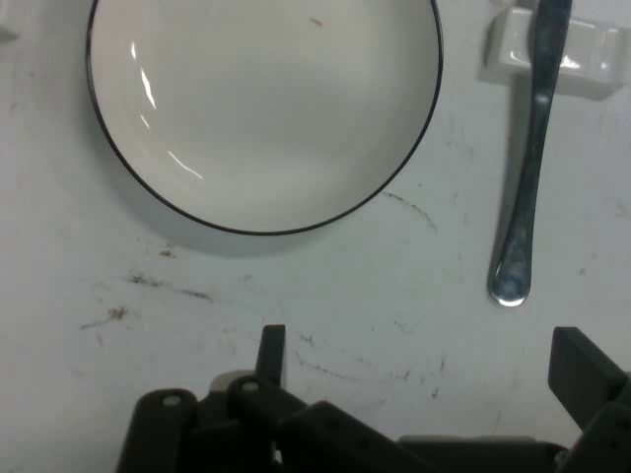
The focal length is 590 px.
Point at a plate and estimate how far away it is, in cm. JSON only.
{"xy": [263, 115], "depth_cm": 32.7}
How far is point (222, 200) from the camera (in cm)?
32.2
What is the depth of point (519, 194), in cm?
32.9
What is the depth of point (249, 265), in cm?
33.3
